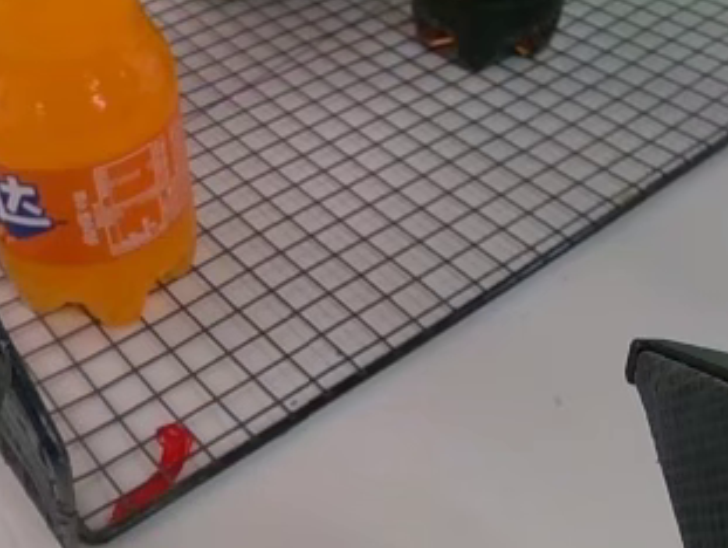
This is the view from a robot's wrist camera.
pixel [506, 129]/pixel [19, 329] farther from lens:
pixel [506, 129]
pixel [466, 270] camera range:
30cm
camera range to pixel [347, 303]:
29cm
pixel [719, 195] camera range:
33cm
pixel [605, 268] range from camera:
30cm
pixel [5, 118] distance from viewpoint:
22cm
